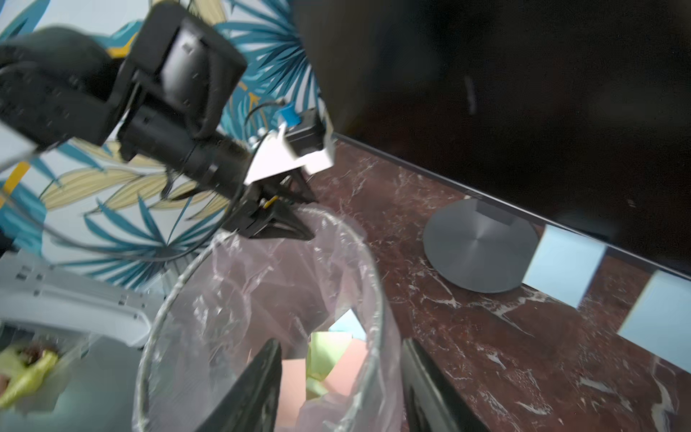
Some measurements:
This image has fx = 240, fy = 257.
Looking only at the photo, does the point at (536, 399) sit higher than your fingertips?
no
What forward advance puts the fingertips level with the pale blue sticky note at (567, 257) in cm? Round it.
16
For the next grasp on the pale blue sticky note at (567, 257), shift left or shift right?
right
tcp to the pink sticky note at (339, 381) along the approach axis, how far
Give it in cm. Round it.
12
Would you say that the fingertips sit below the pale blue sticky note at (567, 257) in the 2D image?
yes
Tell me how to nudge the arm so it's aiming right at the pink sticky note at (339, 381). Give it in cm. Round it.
left by 0 / down by 22
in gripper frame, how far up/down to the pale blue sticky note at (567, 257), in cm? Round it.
down by 8
